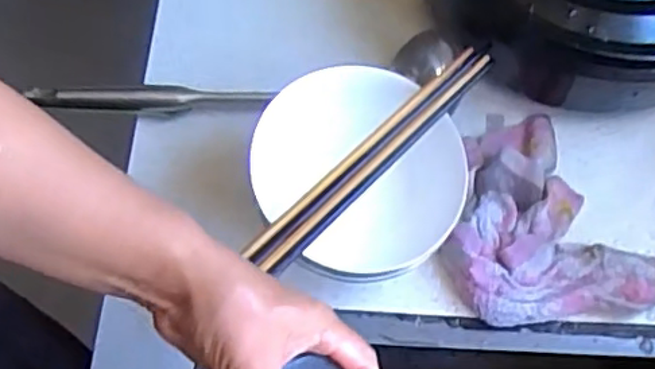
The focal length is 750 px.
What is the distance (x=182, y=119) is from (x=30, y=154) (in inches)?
10.03

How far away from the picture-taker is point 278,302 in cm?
39.4

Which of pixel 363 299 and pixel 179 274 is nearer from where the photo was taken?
pixel 179 274

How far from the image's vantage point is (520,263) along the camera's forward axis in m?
0.541

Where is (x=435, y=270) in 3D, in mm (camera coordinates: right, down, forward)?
(83, 65, 573)

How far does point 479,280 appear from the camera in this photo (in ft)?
1.764

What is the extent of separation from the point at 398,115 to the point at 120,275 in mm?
223

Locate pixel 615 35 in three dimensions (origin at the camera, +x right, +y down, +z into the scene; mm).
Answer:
(200, -104, 513)

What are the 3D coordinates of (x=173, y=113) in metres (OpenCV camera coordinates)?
(-0.126, -0.058, 0.618)

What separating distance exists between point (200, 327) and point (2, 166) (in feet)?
0.403

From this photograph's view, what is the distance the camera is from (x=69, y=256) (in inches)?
15.17

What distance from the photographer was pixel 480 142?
0.602m

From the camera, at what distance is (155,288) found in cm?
39.1

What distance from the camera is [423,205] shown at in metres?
0.501

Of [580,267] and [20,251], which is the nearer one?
[20,251]

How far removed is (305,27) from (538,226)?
10.31 inches

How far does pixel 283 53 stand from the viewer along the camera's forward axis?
2.087 ft

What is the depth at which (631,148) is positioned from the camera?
1.983 ft

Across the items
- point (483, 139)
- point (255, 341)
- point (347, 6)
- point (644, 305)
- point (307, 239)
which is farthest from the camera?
point (347, 6)

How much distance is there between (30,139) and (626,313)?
1.393 feet

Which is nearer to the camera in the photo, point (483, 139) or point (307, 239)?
point (307, 239)

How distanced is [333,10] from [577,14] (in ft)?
0.758

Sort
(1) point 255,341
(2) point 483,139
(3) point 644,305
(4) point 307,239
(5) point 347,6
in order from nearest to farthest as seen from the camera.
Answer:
(1) point 255,341
(4) point 307,239
(3) point 644,305
(2) point 483,139
(5) point 347,6
